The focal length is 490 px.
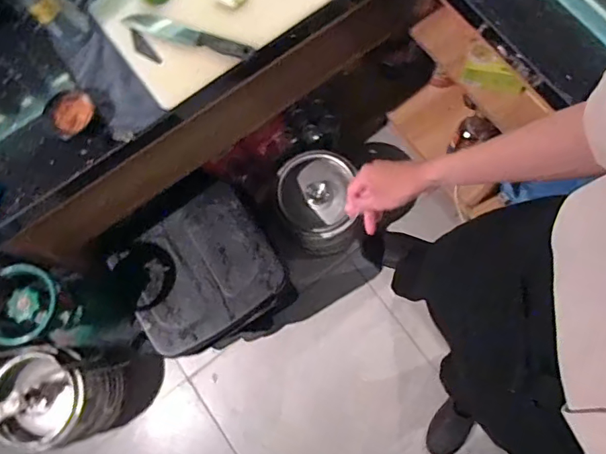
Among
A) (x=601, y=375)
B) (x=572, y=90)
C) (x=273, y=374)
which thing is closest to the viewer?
(x=601, y=375)

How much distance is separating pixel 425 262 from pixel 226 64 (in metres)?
0.800

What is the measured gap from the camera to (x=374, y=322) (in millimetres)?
1409

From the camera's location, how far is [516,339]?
4.034 ft

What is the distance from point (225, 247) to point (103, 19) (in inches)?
19.45

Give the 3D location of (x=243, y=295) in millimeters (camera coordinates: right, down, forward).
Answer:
(-123, 142, 1044)

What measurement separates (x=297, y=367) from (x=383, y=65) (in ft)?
3.002

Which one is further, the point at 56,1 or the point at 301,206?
the point at 301,206

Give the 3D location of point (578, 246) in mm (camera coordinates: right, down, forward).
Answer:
(196, 14, 342)

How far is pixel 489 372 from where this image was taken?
1.233 meters

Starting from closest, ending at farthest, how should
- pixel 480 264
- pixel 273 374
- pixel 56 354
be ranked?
pixel 56 354 < pixel 480 264 < pixel 273 374

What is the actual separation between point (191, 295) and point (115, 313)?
15.6 centimetres

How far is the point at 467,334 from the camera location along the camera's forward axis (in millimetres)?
1263

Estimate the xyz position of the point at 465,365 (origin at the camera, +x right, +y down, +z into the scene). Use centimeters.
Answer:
(41.7, 35.4, 125.0)

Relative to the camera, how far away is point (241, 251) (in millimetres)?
1072

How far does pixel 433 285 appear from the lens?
130.1 centimetres

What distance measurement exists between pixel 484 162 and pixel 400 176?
12.1 cm

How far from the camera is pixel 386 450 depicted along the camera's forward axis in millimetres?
1331

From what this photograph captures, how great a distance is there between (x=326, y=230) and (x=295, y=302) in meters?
0.301

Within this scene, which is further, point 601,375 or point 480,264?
point 480,264

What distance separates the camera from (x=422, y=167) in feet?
1.980

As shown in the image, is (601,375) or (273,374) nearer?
(601,375)

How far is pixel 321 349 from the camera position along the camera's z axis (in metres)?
1.409
